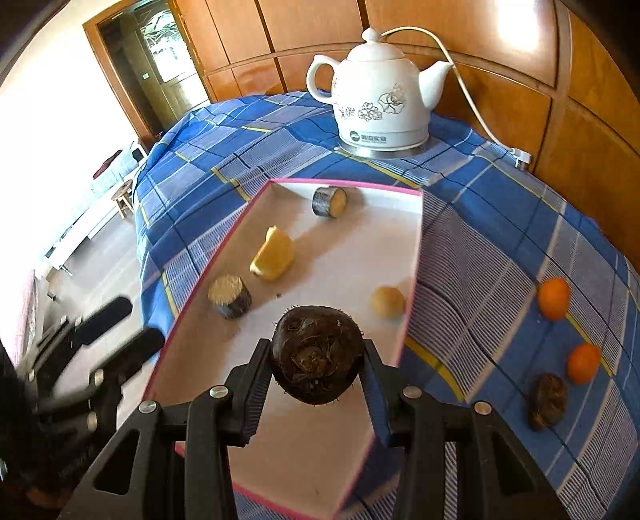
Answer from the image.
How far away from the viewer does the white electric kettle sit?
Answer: 242 millimetres
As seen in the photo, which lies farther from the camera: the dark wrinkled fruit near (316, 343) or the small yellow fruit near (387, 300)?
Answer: the small yellow fruit
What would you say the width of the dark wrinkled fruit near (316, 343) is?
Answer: 41 millimetres
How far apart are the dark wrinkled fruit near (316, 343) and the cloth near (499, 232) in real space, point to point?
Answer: 245 millimetres
